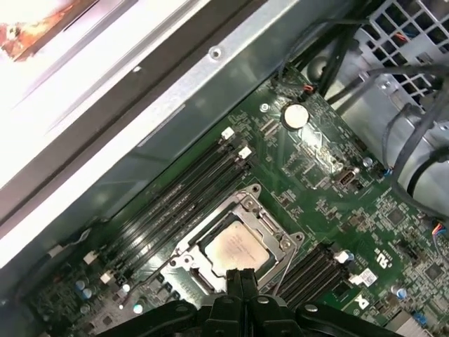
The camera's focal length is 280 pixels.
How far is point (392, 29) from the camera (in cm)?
21.2
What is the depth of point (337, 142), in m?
0.239
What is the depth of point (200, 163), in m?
0.235
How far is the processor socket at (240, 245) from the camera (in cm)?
23.3
